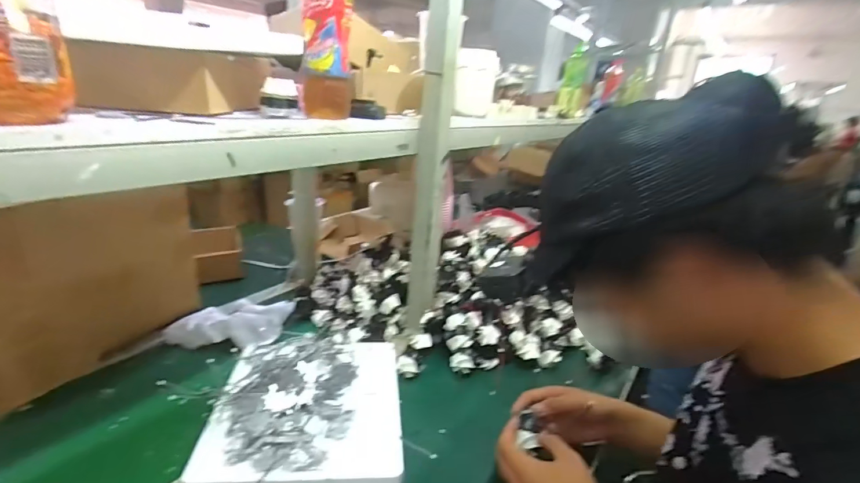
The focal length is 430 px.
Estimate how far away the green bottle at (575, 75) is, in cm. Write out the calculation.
Edges: (581, 42), (566, 118)
Physical span ≈ 24.4 cm
Span in the image = √((581 − 566)² + (118 − 42)²) = 77 px
Distance = focal length × physical span / span in the image = 430 × 24.4 / 77 = 136.3 cm
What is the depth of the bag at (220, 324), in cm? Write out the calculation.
Edges: (163, 329), (282, 328)
Physical span ≈ 22.6 cm
Span in the image = √((282 − 163)² + (329 − 328)²) = 119 px
Distance = focal length × physical span / span in the image = 430 × 22.6 / 119 = 81.7 cm
